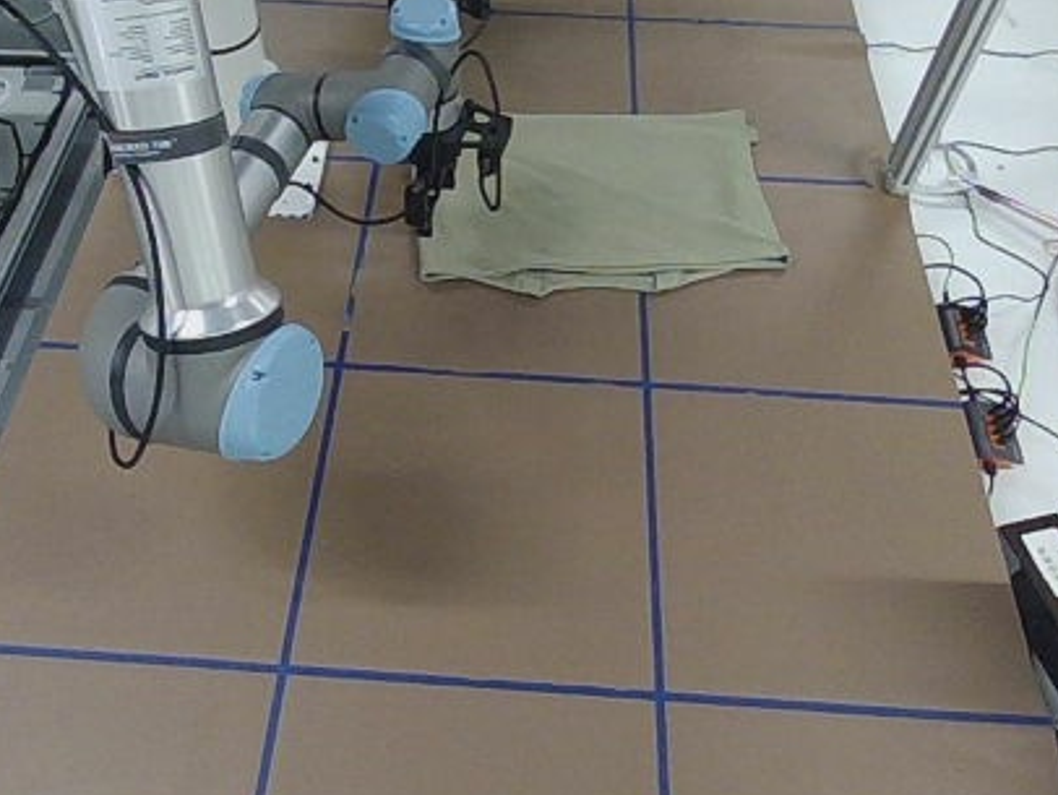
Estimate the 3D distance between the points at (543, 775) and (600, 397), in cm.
47.3
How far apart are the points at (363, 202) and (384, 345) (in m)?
0.275
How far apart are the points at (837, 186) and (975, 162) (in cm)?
35.9
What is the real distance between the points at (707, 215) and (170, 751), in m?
1.003
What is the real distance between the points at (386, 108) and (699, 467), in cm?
55.8
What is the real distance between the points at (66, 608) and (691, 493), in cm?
72.5
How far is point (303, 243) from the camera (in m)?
1.379
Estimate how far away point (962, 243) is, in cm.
153.4
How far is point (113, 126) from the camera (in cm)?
69.0
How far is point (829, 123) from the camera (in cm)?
153.4
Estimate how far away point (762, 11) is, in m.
1.716
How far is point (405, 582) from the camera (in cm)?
108.1
